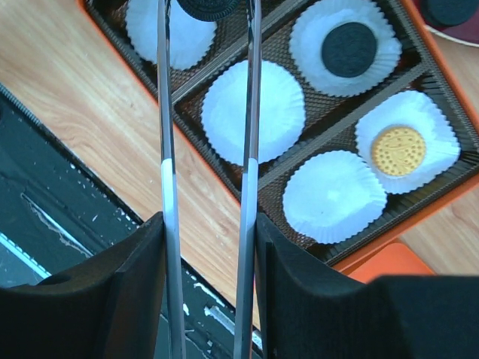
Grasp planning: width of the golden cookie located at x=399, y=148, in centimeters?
5.0cm

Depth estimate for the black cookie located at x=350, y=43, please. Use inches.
11.1in

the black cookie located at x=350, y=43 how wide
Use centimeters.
4.7cm

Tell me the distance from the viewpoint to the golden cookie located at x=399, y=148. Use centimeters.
30.6cm

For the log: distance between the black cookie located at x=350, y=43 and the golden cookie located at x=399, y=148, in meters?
0.109m

